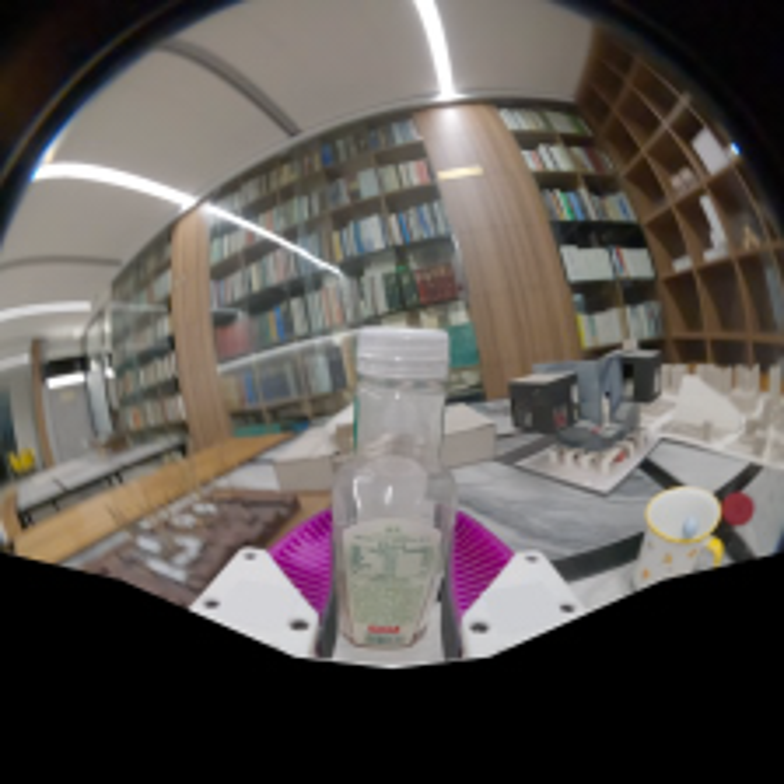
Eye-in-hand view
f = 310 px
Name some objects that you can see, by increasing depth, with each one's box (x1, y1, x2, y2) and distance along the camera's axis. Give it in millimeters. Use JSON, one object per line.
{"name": "black box", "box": [623, 350, 662, 402], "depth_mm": 439}
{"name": "black box", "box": [511, 371, 578, 434], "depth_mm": 495}
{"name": "wooden bookshelf", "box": [206, 116, 469, 424], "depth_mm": 2205}

